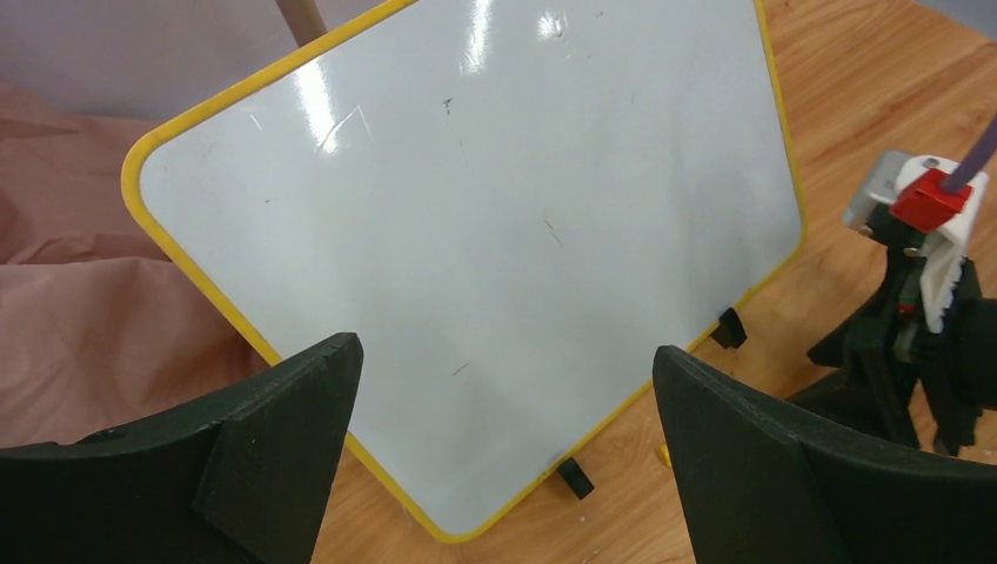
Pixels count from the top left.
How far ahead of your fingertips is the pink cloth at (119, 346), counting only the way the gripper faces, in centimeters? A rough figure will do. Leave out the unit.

5

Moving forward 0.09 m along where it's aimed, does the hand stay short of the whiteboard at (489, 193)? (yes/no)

yes

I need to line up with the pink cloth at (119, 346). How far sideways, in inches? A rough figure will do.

7 to the left

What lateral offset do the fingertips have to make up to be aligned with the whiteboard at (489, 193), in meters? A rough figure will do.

0.01 to the left

